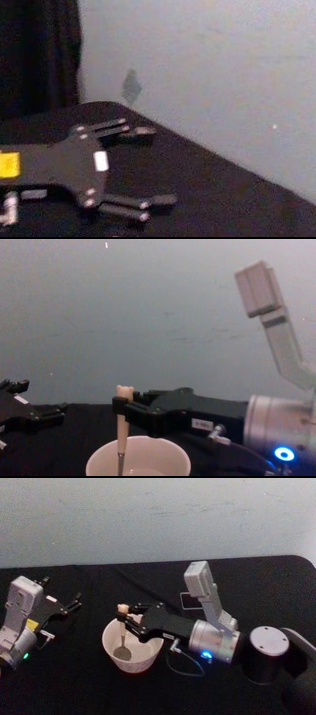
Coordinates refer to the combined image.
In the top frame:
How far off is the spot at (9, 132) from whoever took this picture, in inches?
28.1 in
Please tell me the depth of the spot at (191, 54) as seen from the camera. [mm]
634 mm
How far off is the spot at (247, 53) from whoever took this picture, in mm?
548 mm
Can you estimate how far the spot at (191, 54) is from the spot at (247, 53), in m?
0.108 m
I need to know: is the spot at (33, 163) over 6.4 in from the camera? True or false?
true
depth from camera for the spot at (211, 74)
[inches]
24.1 in
